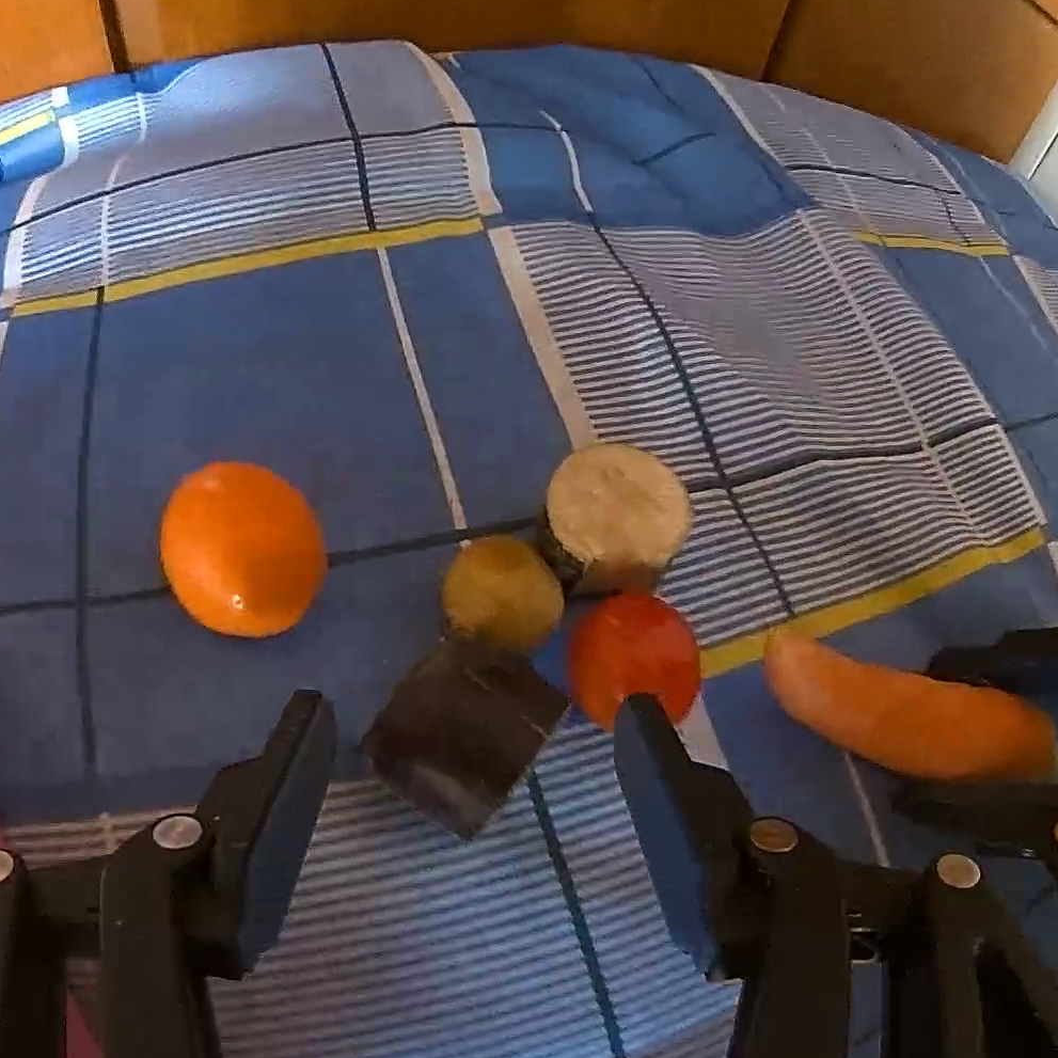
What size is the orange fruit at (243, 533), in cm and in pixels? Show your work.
Actual span ≈ 3.6 cm
Edge pixels: (243, 462), (243, 635)
Span in pixels = 635 - 462 = 173 px
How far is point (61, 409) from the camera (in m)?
0.160
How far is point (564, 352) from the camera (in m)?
0.188
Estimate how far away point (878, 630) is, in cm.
15.6
